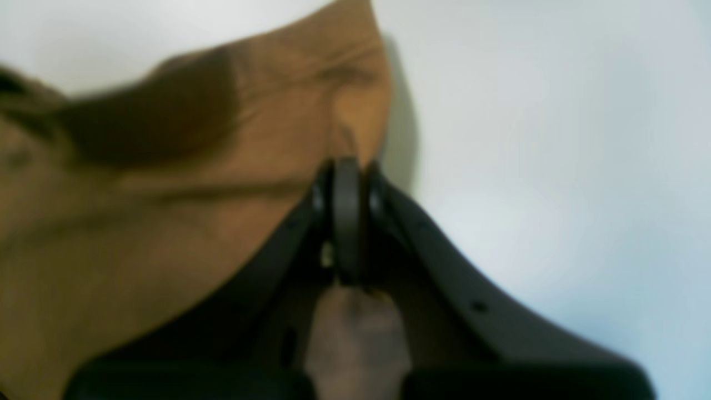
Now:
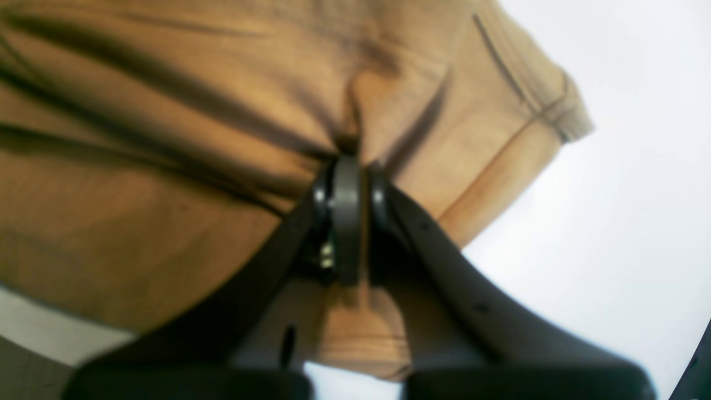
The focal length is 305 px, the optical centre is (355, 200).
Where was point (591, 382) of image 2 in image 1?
on the gripper
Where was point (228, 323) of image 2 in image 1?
on the gripper
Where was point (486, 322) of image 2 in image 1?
on the gripper
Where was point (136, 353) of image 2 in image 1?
on the gripper
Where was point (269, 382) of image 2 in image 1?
on the gripper
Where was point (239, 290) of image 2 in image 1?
on the gripper
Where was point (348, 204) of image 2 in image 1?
moved
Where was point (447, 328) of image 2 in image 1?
on the gripper
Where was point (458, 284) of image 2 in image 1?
on the gripper
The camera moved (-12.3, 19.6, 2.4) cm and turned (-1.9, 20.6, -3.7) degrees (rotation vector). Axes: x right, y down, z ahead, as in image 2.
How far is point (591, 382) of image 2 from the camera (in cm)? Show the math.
In image 1: it moves with the camera, so can't triangulate
Depth by eye ≈ 3.6 cm
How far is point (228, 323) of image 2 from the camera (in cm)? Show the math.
In image 1: it moves with the camera, so can't triangulate
Depth by eye ≈ 5.2 cm
